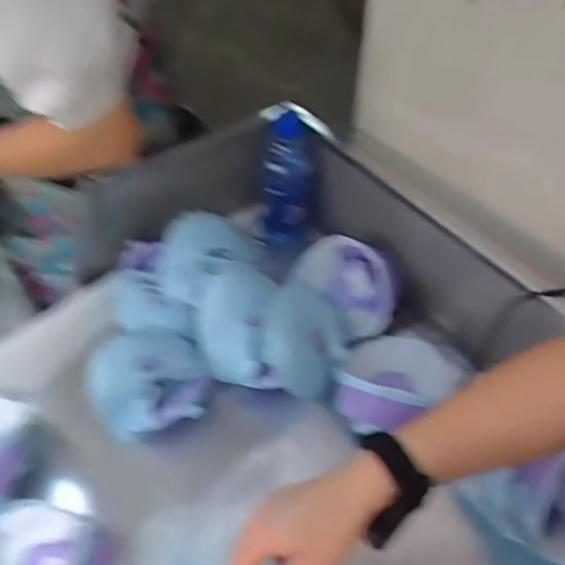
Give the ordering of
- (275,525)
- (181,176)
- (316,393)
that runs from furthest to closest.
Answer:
(181,176), (316,393), (275,525)

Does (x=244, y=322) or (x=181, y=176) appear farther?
(x=181, y=176)

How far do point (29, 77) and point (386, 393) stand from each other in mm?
508

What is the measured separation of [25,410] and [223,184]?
16.40 inches

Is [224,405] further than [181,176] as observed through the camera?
No

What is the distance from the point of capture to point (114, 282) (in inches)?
30.48

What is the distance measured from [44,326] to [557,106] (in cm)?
68.0

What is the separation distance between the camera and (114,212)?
776 millimetres

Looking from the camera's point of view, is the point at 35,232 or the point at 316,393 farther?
the point at 35,232

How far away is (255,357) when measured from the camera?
0.651 m

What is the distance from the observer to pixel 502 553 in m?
0.550

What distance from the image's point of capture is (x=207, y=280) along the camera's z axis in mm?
711

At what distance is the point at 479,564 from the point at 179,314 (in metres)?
0.432

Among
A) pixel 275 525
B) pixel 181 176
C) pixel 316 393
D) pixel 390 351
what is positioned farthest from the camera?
pixel 181 176

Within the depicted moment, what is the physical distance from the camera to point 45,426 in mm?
655

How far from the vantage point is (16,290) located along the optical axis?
851 mm

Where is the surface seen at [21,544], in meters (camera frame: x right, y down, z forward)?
(-0.261, 0.262, 0.568)

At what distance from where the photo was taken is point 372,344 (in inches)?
29.32

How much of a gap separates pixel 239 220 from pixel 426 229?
12.51 inches

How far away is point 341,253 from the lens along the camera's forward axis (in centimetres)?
77.2

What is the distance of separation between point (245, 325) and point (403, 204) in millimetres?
238

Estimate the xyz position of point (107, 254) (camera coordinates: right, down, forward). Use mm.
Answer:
(-243, -39, 786)

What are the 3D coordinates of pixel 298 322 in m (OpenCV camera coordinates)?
(0.020, 0.049, 0.696)
